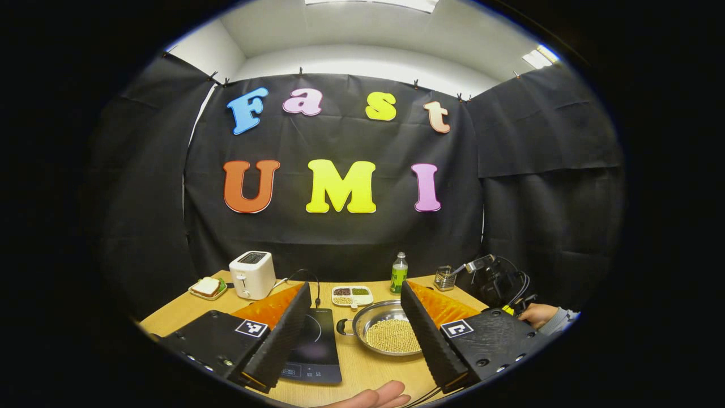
Pixel <235, 215> vs the pot at <388, 334>, which is nearer the lens?
the pot at <388, 334>

Distance from camera: which is greater, pixel <467, 112> or pixel <228, 309>?
pixel <467, 112>

Depth reading at pixel <246, 212>? No need to be exact.
76 centimetres

Along the viewing direction, how far away is pixel <222, 234>? No need to be exact.
71 centimetres

From this vantage point, how far off is pixel <351, 83>? No need to be exact.
90 centimetres

